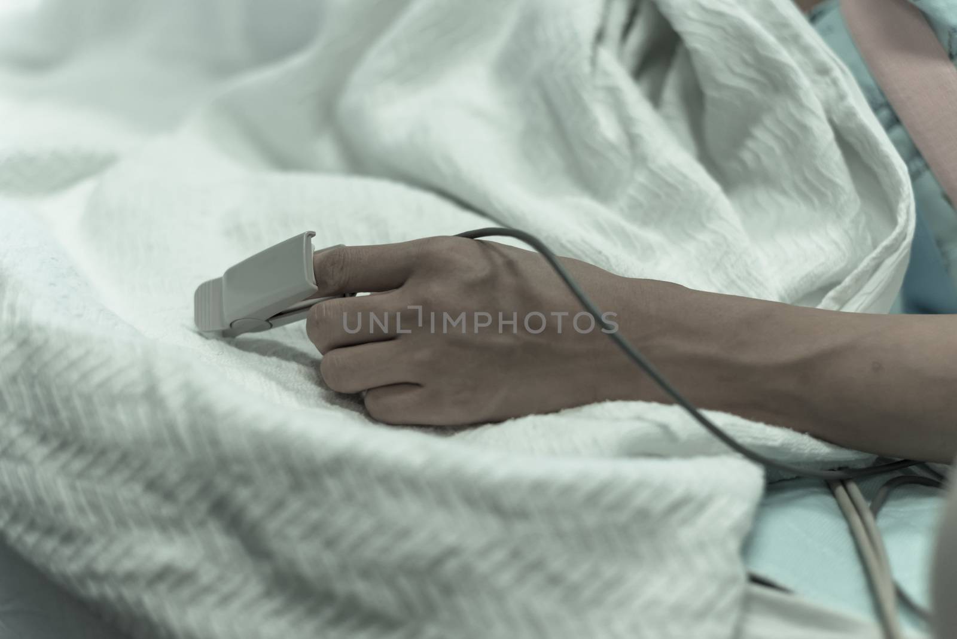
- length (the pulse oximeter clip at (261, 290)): 6.0 cm
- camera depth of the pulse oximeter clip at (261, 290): 41.1 cm
